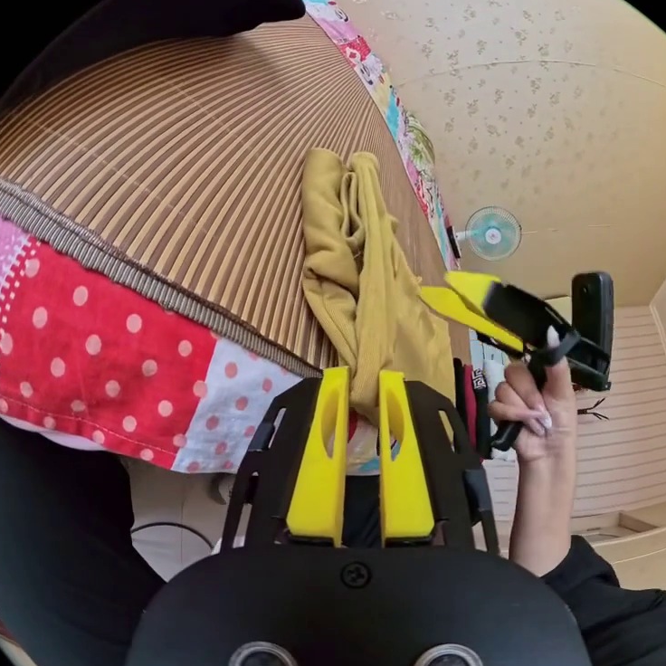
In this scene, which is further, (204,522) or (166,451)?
(204,522)

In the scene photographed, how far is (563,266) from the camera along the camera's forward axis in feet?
5.295

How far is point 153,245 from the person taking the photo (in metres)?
0.115

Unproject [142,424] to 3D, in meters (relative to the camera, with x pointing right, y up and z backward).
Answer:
(-0.103, -0.043, -0.110)

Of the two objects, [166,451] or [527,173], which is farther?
[527,173]

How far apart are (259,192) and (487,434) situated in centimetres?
85.2

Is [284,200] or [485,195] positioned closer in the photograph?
[284,200]

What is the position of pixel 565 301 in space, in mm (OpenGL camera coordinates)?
(2185, 405, -1815)

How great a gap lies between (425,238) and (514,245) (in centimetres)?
98.1

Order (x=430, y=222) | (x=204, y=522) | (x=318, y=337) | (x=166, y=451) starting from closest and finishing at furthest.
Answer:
(x=166, y=451) < (x=318, y=337) < (x=204, y=522) < (x=430, y=222)

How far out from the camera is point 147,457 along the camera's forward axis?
11.6 cm

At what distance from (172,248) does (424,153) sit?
4.284 feet

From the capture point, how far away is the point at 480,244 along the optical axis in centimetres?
142.6

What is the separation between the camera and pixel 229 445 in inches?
5.95

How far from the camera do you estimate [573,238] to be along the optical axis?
1362 millimetres

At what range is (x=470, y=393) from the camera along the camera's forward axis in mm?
758

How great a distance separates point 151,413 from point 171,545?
2.519 feet

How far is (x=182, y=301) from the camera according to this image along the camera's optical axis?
0.408ft

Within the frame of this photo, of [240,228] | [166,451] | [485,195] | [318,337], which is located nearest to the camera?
[166,451]

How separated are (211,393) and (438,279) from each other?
0.867 metres

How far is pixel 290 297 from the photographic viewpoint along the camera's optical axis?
200 millimetres

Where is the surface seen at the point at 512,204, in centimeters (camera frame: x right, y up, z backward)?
(116.4, 93.0, -136.8)

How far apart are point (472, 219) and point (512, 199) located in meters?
0.370
